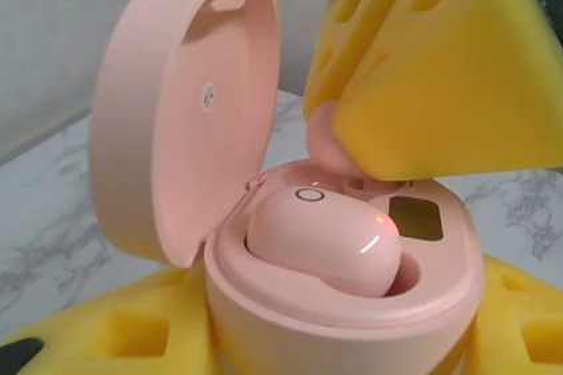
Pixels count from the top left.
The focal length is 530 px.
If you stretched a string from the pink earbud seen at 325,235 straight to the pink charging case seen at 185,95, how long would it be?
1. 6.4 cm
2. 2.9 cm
2
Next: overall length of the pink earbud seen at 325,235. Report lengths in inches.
0.8 in.
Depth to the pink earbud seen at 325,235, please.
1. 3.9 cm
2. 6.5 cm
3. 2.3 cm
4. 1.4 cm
2
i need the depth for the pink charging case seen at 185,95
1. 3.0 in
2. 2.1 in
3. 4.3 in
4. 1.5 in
1
